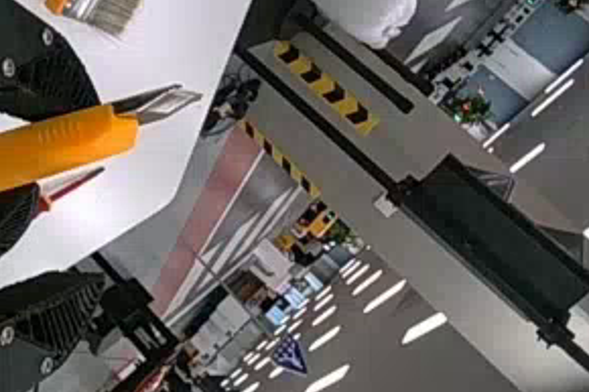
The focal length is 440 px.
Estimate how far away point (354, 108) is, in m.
2.61
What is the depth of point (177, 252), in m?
4.96
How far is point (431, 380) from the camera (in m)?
4.14
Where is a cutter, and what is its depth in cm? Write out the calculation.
Position in the image: (57, 145)
Opposite edges: (74, 114), (88, 163)
Size in the image = sqrt((88 - 74)^2 + (163 - 114)^2) = 51 px
True size: about 1.8 cm
Depth = focal length * true size / size in the image = 440 * 1.8 / 51 = 15.5 cm
